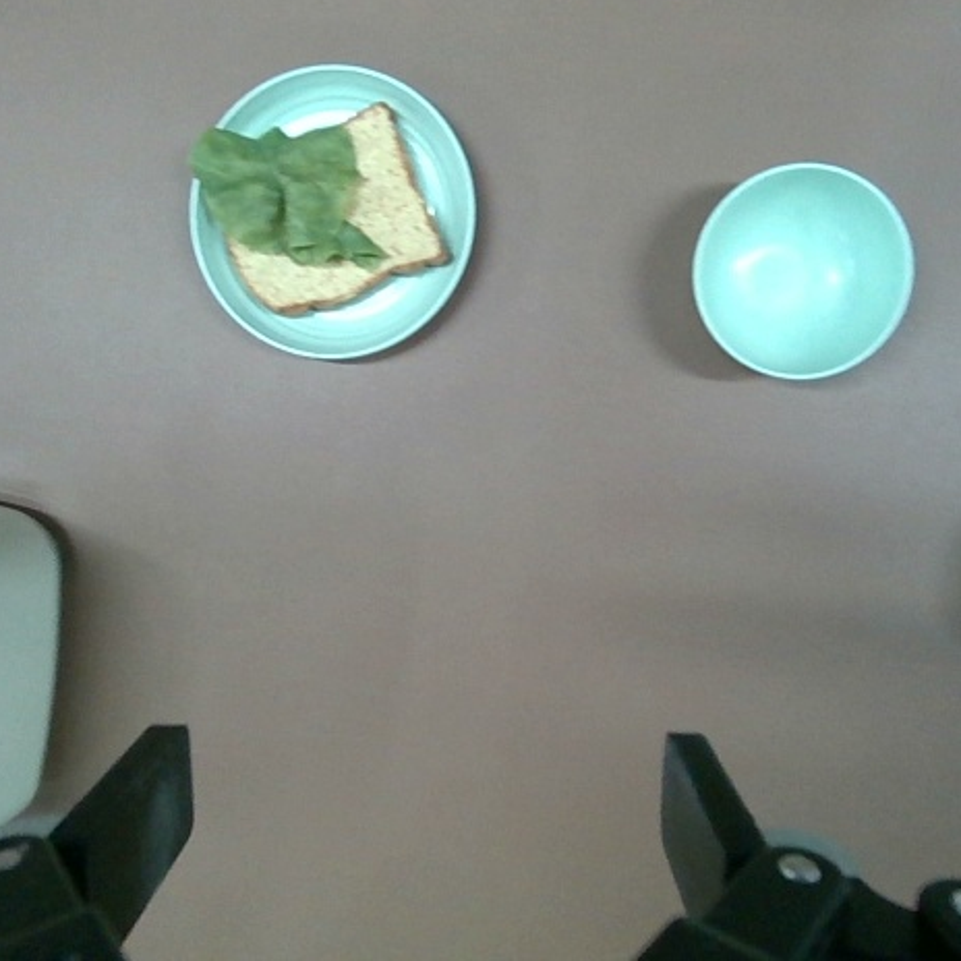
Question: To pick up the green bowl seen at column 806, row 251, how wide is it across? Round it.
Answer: Approximately 14cm.

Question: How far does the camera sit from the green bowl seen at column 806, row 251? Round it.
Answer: Approximately 54cm.

